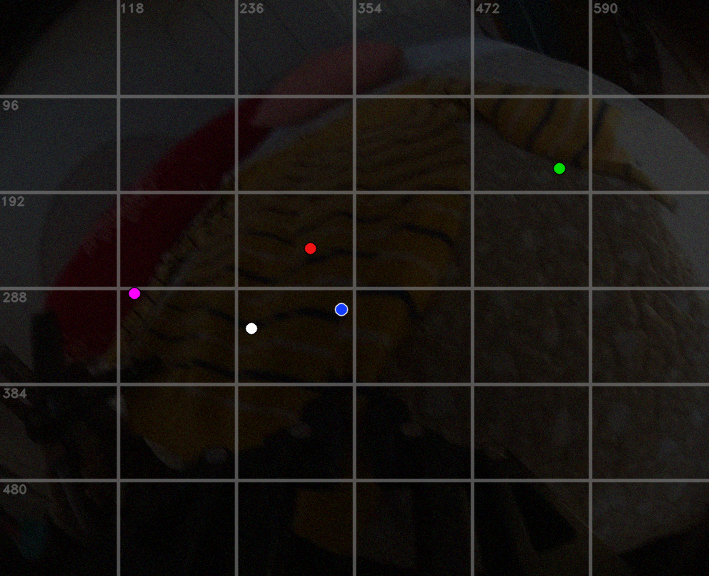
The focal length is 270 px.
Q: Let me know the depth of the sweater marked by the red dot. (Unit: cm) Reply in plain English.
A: It's roughly 19.5 cm from the lens.
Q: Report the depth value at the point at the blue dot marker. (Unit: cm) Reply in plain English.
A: Approximately 15.0 cm.
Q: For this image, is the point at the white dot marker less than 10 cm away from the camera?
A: no
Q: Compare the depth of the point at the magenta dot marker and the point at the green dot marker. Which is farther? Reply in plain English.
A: Probably the point at the magenta dot marker.
